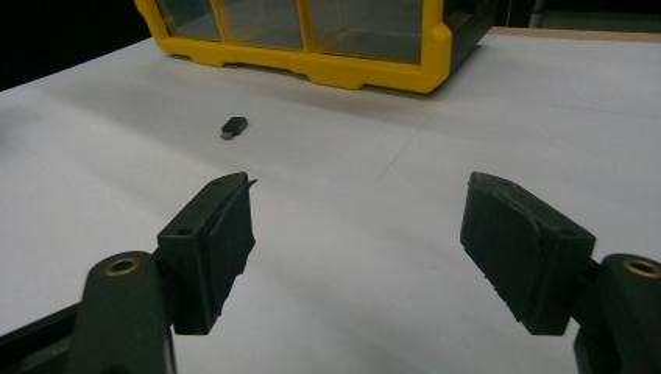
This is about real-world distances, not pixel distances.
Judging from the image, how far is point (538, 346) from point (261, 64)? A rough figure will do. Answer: approx 0.34 metres
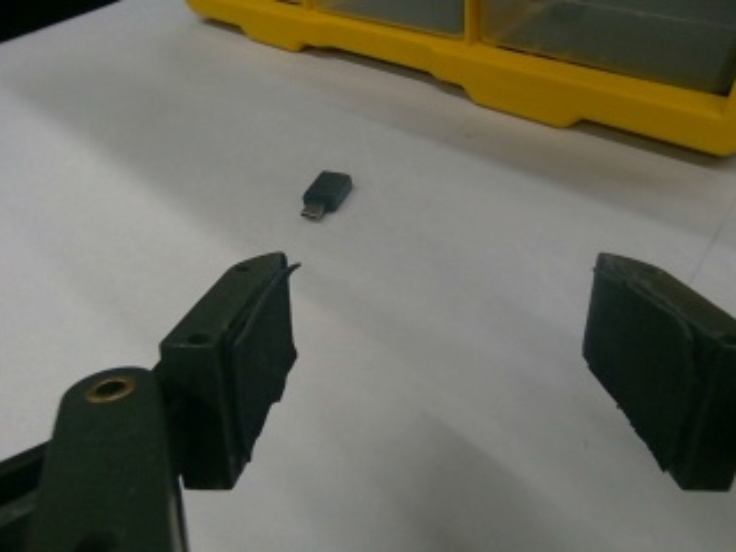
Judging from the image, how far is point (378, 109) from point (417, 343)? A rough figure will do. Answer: approx 0.16 metres
